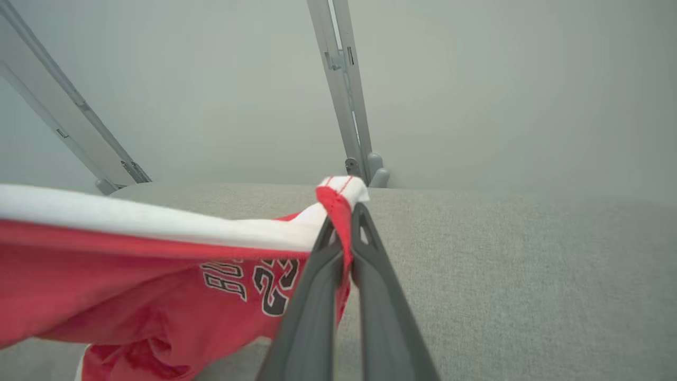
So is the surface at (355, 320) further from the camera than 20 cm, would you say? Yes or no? Yes
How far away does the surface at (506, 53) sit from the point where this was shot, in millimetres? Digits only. 457
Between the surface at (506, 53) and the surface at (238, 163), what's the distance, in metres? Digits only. 0.776
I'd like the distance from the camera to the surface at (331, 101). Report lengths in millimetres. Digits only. 620
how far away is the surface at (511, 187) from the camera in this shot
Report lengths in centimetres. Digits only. 62.3
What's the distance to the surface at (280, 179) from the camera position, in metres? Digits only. 0.865
